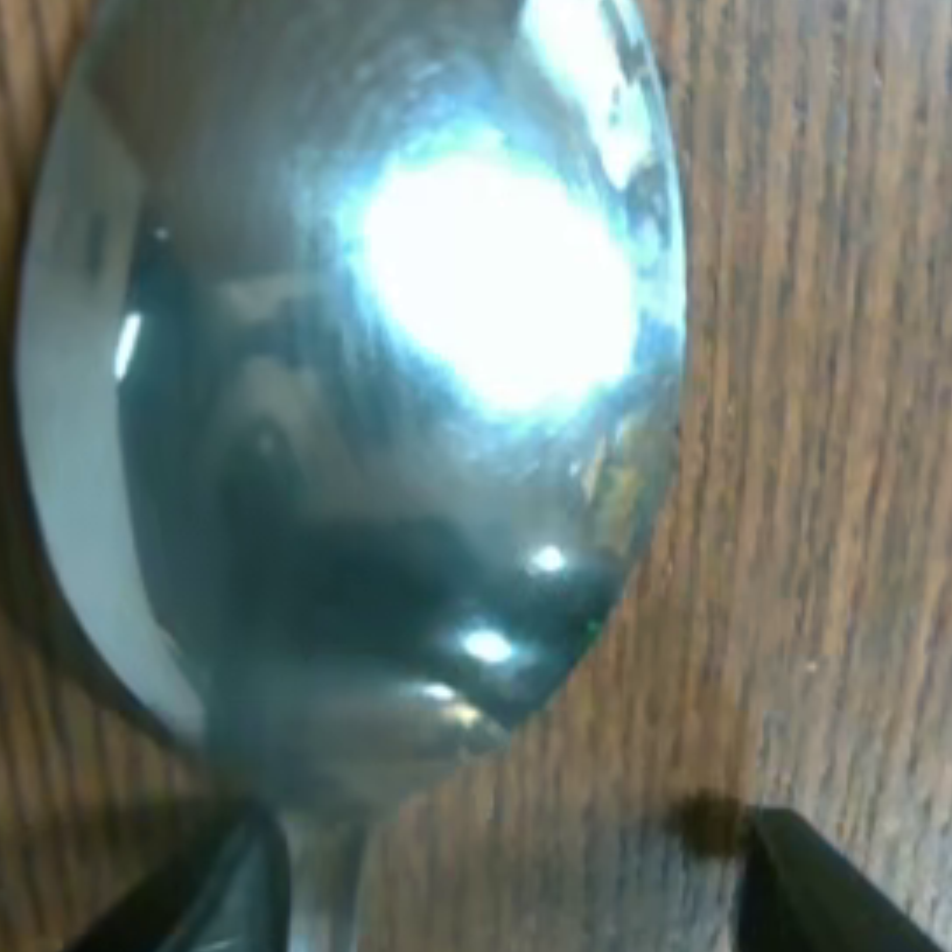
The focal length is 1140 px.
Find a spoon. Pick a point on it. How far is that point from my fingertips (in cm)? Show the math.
Where the fingertips would meet: at (498, 857), depth ~ 9.5 cm
Spoon: at (351, 341), depth ~ 7.7 cm
Forward = object depth - fingertip depth = 7.7 - 9.5 = -1.8 cm
Right of the fingertips ~ -1.0 cm
Down from the fingertips ~ -4.2 cm
Straight-line distance = sqrt(forward**2 + right**2 + down**2) = sqrt((-1.8)**2 + (-1.0)**2 + (-4.2)**2) = 4.7 cm
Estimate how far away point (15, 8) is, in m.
0.07
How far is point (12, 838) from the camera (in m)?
0.10
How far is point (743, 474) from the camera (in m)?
0.09
